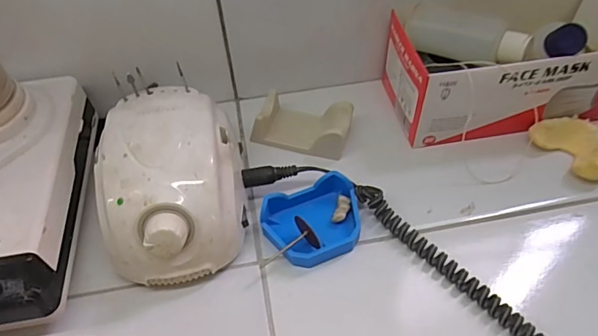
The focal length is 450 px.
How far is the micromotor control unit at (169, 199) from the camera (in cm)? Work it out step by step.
Endpoints: (167, 86), (167, 285)
Real span ≈ 15.6 cm
Apparent span = 285 − 86 = 199 px
Depth = focal length × real span ÷ apparent span = 450 × 15.6 ÷ 199 = 35.3 cm
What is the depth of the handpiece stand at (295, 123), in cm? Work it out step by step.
Endpoints: (257, 114), (348, 132)
Real span ≈ 8.8 cm
Apparent span = √((348 − 257)² + (132 − 114)²) = 93 px
Depth = focal length × real span ÷ apparent span = 450 × 8.8 ÷ 93 = 42.6 cm
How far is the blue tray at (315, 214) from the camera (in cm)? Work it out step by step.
Endpoints: (262, 233), (357, 198)
Real span ≈ 8.1 cm
Apparent span = √((357 − 262)² + (233 − 198)²) = 101 px
Depth = focal length × real span ÷ apparent span = 450 × 8.1 ÷ 101 = 36.1 cm
